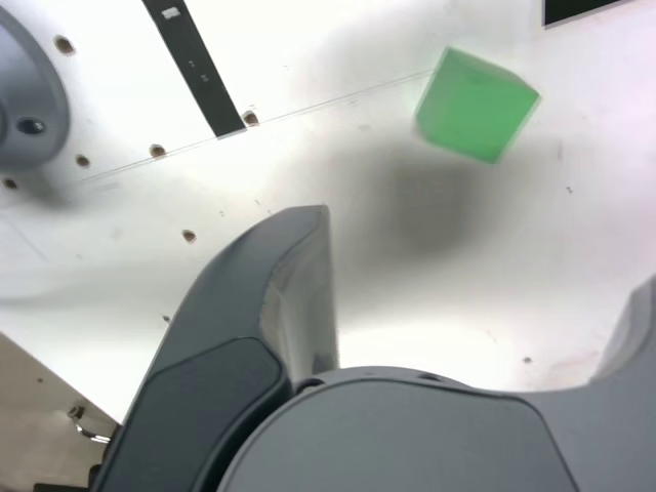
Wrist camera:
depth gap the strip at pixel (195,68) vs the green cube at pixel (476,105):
3 cm
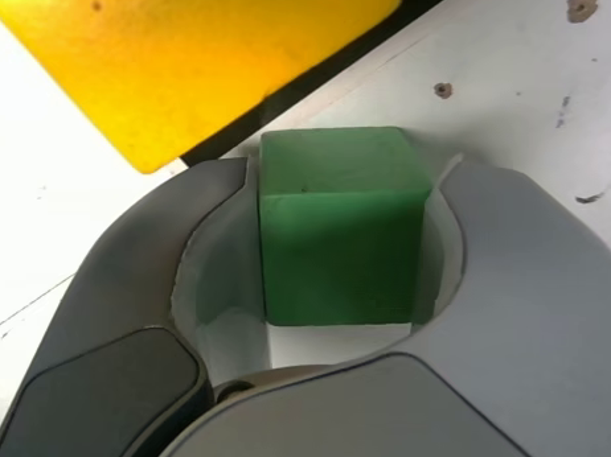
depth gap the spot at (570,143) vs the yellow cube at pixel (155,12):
10 cm
